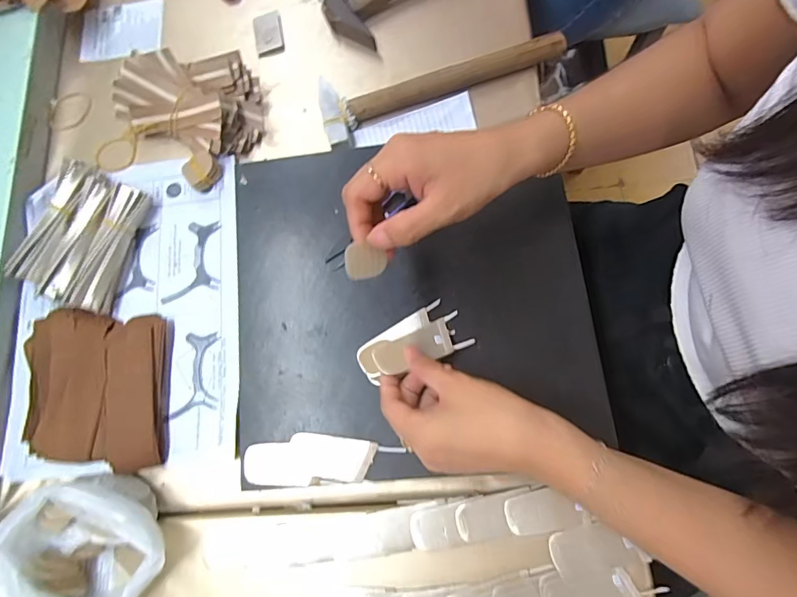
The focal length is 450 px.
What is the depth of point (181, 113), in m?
0.441
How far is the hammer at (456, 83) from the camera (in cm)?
45.5
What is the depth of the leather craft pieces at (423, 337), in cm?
37.5
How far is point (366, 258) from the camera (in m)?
0.295
